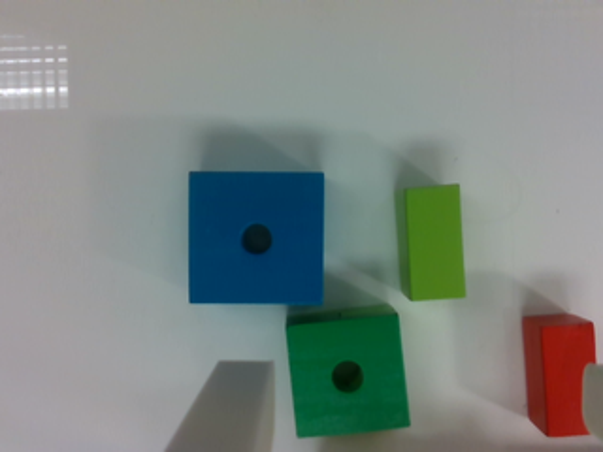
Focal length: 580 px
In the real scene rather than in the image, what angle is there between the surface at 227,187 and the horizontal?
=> Roughly 2°.
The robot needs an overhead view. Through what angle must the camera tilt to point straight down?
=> Roughly 3°.
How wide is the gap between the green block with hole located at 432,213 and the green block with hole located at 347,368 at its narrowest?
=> Roughly 1 cm.
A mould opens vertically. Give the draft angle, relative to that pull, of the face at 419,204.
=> Roughly 89°.
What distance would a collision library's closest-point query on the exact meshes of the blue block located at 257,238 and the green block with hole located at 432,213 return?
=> Roughly 4 cm.
